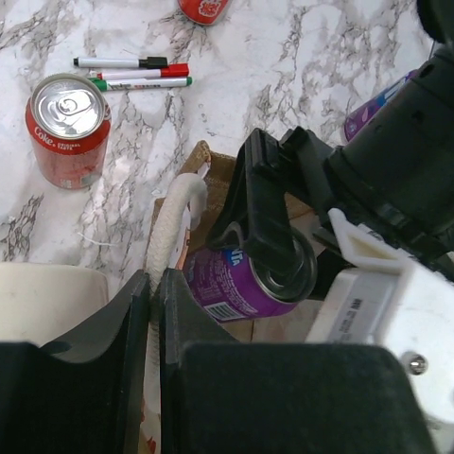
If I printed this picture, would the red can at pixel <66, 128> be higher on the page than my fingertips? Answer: Yes.
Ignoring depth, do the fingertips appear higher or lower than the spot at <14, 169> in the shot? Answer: Lower.
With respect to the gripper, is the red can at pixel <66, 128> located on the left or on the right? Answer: Left.
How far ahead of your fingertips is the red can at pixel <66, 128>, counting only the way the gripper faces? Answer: About 0.152 meters.
